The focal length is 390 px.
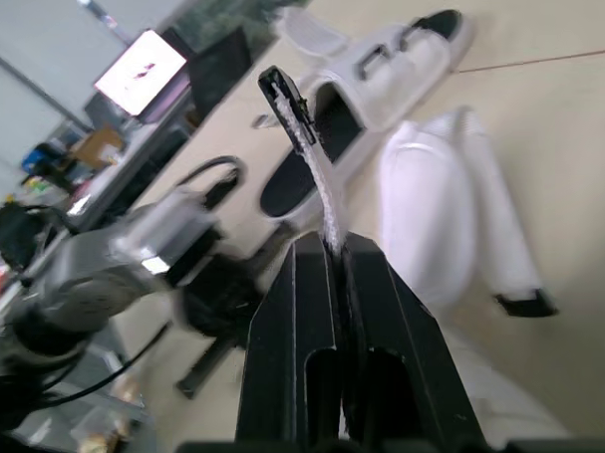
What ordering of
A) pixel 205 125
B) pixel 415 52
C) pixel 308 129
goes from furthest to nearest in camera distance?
pixel 205 125
pixel 415 52
pixel 308 129

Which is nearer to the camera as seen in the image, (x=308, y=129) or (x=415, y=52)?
(x=308, y=129)

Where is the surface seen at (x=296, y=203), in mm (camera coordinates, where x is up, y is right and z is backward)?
(20, -5, -335)

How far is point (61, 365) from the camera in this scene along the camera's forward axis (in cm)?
33.3

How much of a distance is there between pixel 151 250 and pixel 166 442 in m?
0.178

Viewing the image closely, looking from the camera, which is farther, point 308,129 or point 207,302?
point 207,302

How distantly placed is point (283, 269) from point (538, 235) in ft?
0.594

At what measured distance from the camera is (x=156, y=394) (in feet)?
1.096

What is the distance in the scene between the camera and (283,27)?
41.7 cm

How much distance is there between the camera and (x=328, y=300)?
0.067 metres

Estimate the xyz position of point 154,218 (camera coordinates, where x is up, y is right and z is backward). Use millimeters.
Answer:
(4, -77, -202)

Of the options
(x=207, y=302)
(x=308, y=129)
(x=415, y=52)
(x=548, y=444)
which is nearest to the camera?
(x=548, y=444)

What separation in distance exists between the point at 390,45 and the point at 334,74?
0.191 ft

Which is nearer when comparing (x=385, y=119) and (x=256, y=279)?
(x=256, y=279)

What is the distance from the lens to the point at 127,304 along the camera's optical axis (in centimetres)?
31.1

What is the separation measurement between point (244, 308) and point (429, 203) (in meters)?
0.129

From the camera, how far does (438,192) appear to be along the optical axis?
16.0 cm

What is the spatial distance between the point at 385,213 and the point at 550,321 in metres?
0.088

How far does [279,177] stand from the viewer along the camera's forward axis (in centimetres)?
37.4

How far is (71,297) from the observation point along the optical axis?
28.5cm

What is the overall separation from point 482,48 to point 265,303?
1.189 feet

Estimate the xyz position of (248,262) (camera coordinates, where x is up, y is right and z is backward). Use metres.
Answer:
(-0.022, -0.034, -0.243)

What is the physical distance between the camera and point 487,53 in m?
0.333
